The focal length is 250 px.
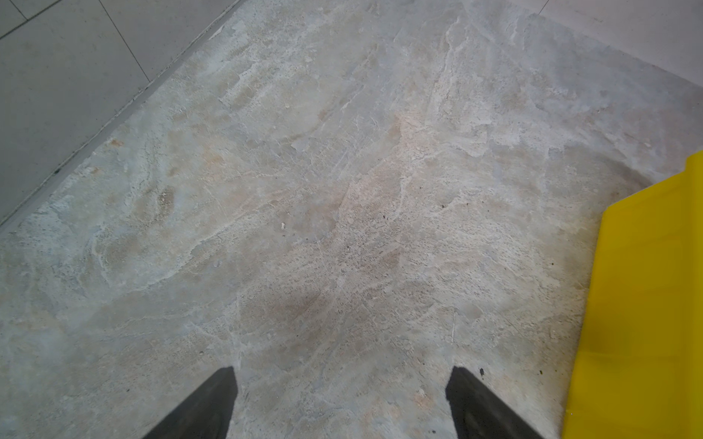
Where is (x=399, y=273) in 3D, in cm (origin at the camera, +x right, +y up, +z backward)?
(3.8, -4.2, -20.5)

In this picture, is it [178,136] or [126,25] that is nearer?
[178,136]

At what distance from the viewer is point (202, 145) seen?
0.220 metres

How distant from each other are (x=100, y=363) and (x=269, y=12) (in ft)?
1.134

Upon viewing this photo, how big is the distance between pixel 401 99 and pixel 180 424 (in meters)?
0.292

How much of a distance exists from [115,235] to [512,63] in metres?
0.457

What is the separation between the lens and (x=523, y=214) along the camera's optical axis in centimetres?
24.7

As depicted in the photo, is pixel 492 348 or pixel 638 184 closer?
pixel 492 348

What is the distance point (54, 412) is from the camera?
14.2 centimetres

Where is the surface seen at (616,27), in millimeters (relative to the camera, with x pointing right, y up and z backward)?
(385, 261, -380)

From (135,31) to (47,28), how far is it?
69 mm

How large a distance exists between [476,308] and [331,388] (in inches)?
4.98

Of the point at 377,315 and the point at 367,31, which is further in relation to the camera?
the point at 367,31

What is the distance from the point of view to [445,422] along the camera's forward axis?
0.564 feet

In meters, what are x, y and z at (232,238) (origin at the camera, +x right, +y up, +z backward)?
(-0.093, -0.014, -0.195)

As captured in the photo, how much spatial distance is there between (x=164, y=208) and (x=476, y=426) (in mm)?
229

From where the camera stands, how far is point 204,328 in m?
0.170

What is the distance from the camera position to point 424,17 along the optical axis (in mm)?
341

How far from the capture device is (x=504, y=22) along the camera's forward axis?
1.212 feet

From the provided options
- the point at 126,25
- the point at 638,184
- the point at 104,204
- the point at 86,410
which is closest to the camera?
the point at 86,410

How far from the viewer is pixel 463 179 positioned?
0.251 m

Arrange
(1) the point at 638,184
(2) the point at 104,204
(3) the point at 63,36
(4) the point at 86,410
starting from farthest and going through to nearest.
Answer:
(1) the point at 638,184 → (3) the point at 63,36 → (2) the point at 104,204 → (4) the point at 86,410

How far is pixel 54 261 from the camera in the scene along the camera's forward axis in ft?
0.558
